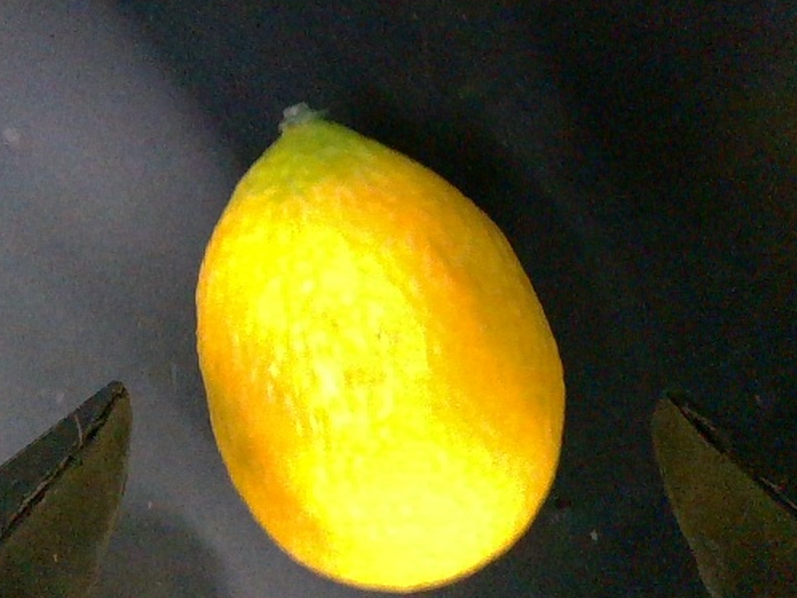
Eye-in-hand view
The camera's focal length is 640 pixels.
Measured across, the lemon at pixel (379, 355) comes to 6.7 cm.
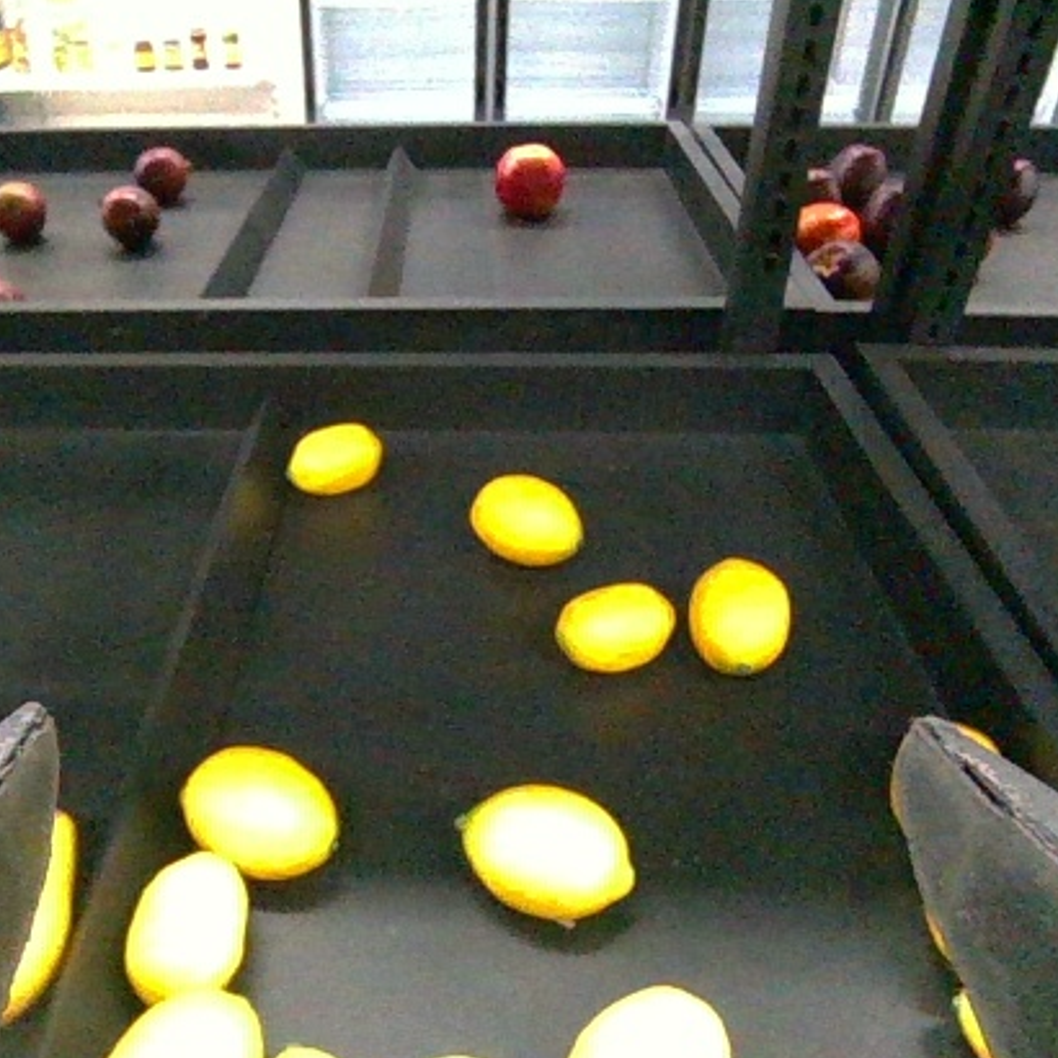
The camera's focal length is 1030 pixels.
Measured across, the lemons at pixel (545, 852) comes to 8.0 cm.
